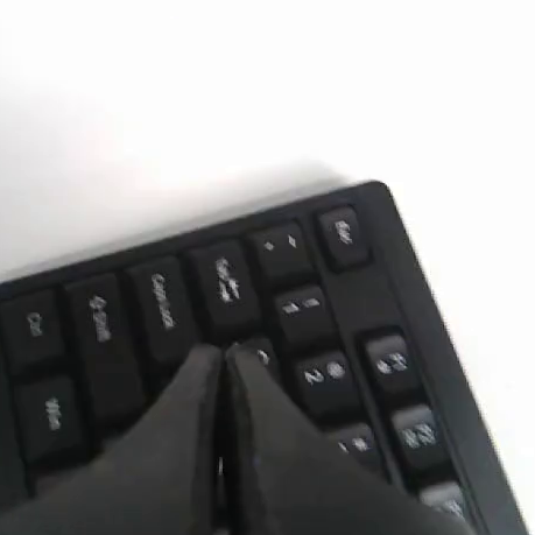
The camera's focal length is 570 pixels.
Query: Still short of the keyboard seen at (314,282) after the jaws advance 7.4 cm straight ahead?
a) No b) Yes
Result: a
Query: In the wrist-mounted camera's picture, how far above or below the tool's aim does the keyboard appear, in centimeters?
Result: up: 0.7 cm
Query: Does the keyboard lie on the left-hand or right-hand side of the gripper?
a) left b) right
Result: b
